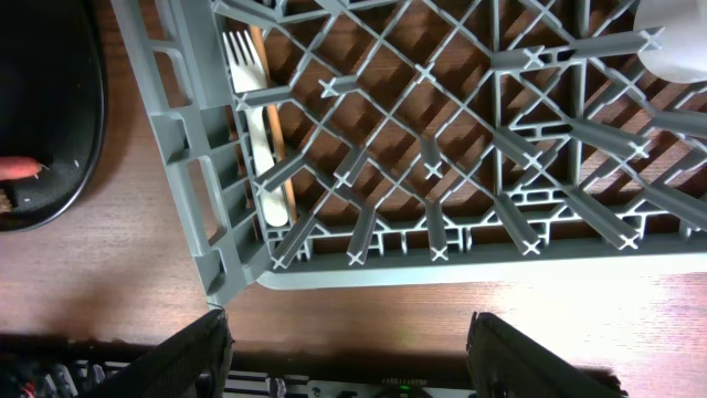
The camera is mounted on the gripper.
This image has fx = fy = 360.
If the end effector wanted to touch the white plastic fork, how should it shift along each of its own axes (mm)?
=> Left: 82 millimetres, up: 39 millimetres, forward: 224 millimetres
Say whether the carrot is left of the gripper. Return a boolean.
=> True
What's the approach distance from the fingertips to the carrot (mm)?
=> 257 millimetres
